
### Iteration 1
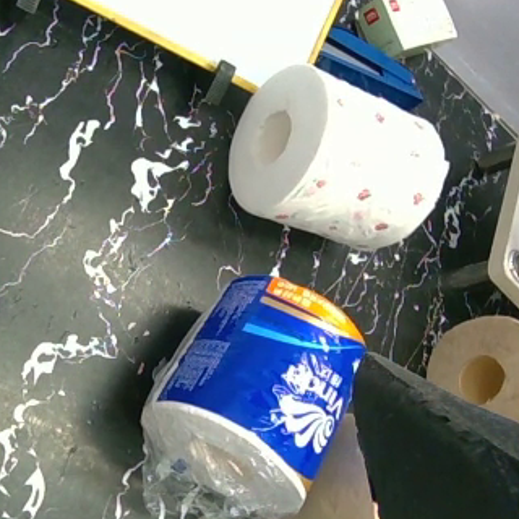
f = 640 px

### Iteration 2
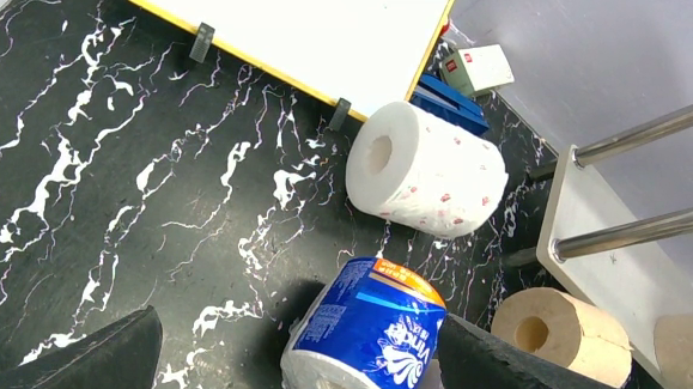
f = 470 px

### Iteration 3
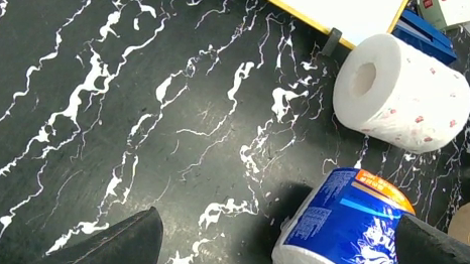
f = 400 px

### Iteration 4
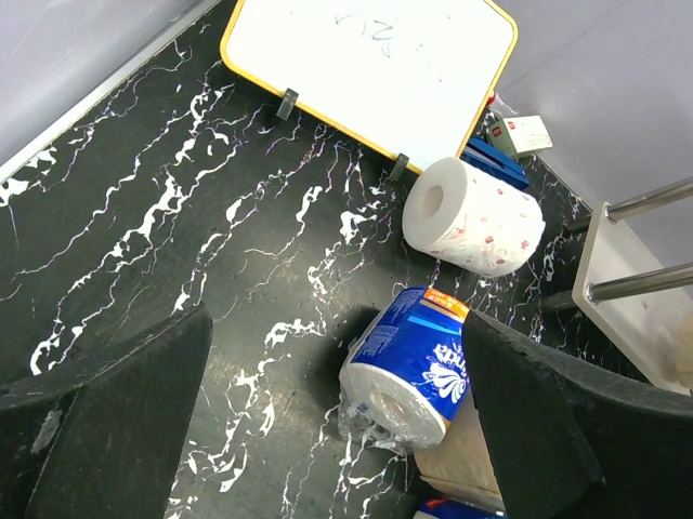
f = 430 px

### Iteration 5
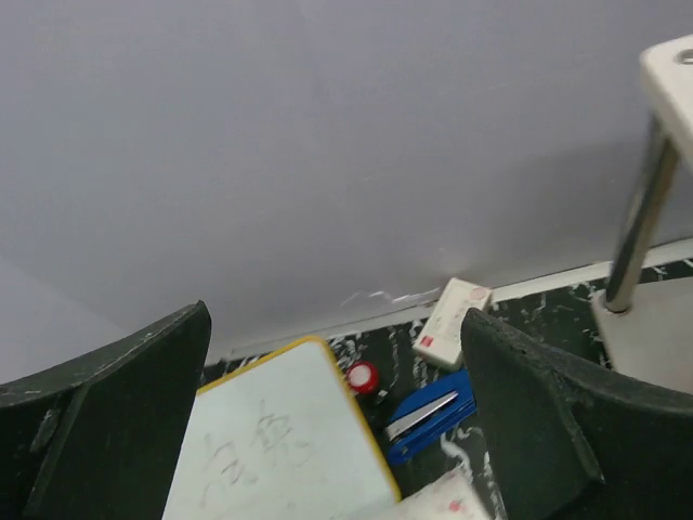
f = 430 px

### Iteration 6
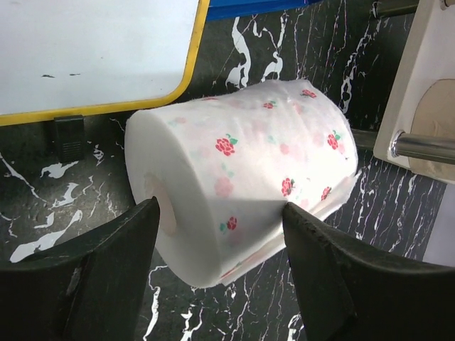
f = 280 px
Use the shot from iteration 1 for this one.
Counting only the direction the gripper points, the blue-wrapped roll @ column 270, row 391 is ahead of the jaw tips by 92 mm.
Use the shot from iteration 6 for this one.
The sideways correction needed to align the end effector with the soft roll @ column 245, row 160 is 13 mm to the right.
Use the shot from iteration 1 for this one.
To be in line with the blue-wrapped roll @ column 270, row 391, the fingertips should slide 55 mm to the right.
